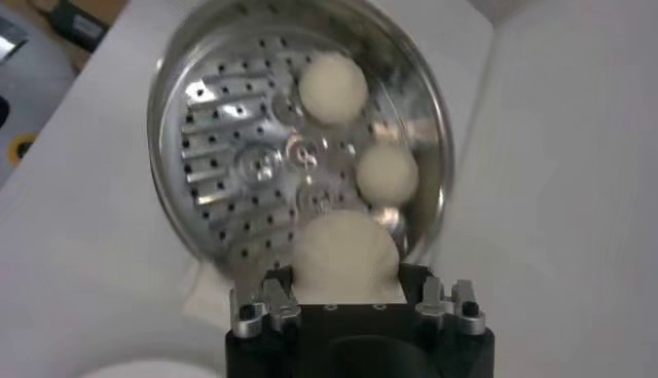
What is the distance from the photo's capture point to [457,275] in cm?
56.4

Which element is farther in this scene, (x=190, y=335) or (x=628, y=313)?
(x=190, y=335)

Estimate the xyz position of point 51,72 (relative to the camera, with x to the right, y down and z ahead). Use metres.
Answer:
(-0.695, -0.305, 0.833)

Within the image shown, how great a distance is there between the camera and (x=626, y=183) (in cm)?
41.9

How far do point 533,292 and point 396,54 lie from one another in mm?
356

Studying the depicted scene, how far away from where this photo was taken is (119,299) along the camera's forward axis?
1.330 ft

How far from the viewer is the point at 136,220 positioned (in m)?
0.423

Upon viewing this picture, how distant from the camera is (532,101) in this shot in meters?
0.597

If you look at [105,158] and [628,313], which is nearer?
[628,313]

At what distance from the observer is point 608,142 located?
45.8cm

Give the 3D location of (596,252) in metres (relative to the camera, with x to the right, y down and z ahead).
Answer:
(0.325, 0.070, 0.411)

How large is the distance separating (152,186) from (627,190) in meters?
0.597

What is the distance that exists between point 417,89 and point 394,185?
0.370ft

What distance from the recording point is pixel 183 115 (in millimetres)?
316

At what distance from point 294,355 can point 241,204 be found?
0.224m

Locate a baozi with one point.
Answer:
(344, 255)

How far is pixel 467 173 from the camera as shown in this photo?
2.140 ft

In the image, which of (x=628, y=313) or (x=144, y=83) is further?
(x=144, y=83)
